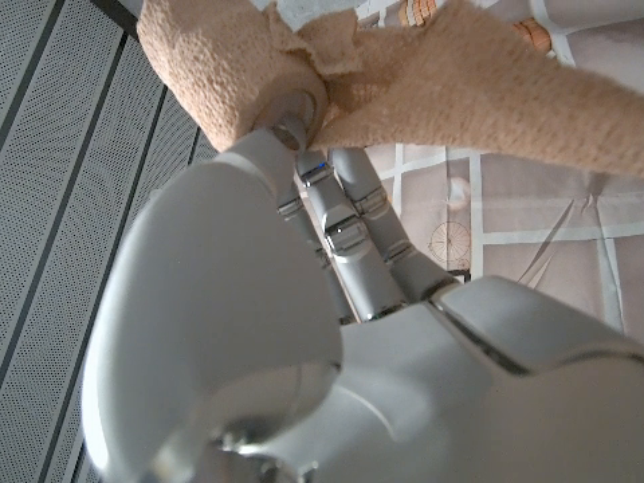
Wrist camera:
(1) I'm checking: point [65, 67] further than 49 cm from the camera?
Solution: Yes.
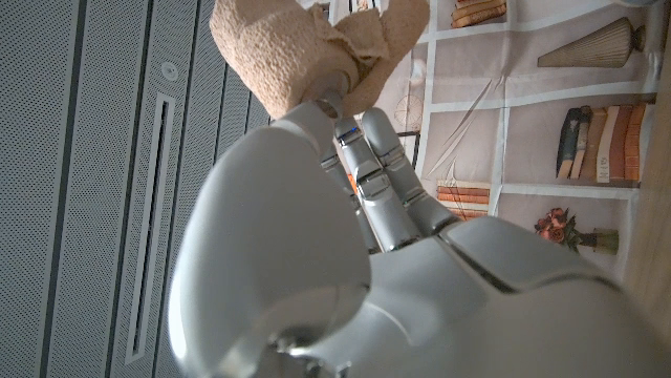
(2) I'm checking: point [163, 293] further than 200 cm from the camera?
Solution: No.
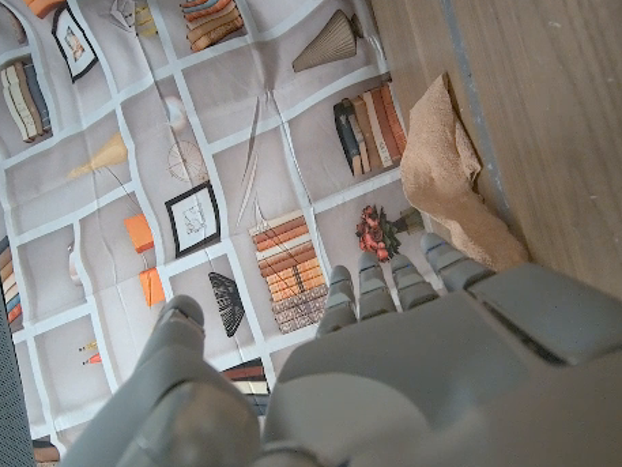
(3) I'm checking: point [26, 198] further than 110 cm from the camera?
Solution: No.
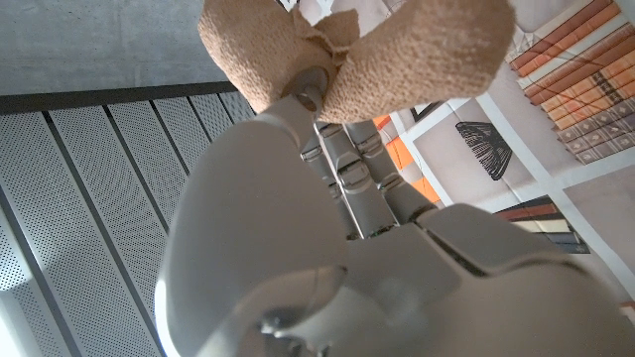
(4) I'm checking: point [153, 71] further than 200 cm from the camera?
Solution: No.
